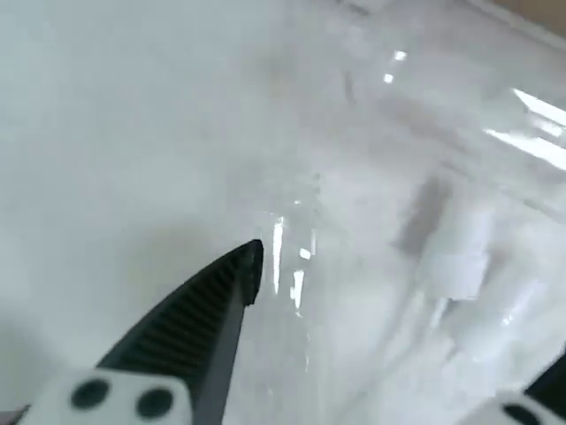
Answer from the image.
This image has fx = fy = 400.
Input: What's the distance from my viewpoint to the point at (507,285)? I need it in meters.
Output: 0.161 m
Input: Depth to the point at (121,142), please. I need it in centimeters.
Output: 16.7 cm
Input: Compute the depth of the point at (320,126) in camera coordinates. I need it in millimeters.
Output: 154 mm
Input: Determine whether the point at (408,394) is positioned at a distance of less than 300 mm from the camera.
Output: yes
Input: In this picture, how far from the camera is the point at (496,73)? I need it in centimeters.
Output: 14.0 cm
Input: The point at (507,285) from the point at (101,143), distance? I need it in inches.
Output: 7.0 in
